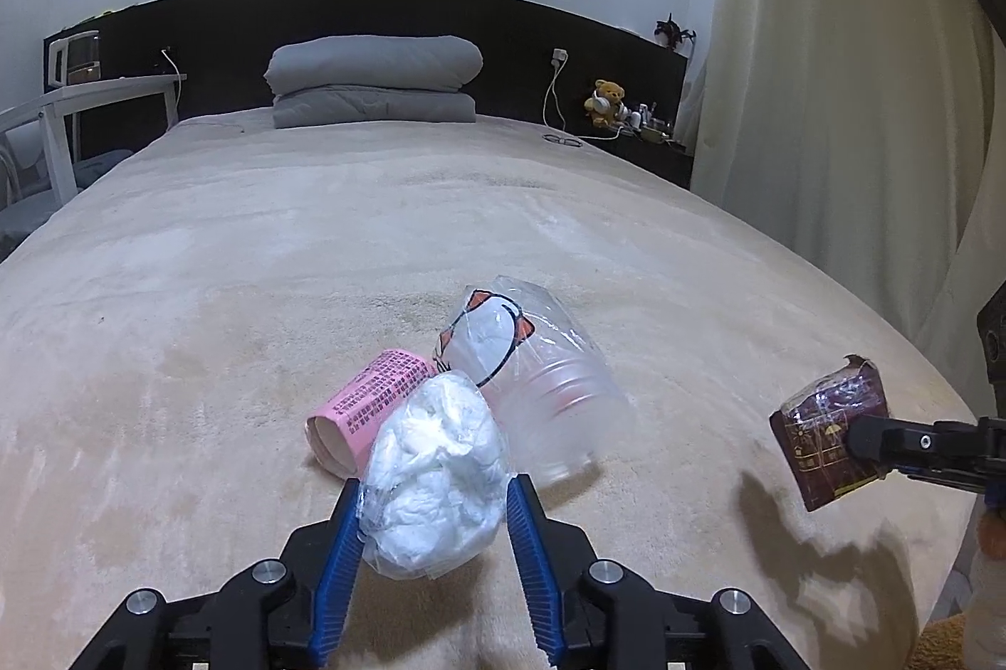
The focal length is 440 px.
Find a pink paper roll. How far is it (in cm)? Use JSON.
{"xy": [368, 407], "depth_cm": 17.9}
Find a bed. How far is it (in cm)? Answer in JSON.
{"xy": [154, 307], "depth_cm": 24.6}
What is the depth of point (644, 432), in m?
0.212
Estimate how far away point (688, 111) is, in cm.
165.6
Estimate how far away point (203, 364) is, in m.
0.217
